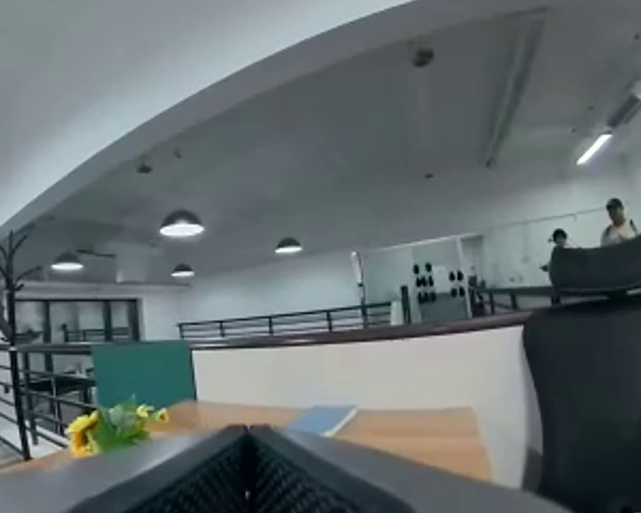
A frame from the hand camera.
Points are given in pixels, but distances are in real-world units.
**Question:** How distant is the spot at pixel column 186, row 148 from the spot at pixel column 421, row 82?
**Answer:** 2.95 metres

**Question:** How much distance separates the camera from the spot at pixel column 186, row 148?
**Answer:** 3.81 metres

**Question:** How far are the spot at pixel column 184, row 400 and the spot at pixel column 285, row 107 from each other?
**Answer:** 3.31 metres

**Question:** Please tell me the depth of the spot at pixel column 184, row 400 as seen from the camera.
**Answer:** 1.10 metres

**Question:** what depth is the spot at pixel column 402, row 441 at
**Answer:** 0.69 metres

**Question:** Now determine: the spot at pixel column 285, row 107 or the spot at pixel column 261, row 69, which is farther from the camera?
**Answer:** the spot at pixel column 285, row 107

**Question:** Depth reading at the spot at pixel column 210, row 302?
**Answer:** 5.76 metres

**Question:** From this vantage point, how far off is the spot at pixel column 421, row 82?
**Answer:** 3.46 metres

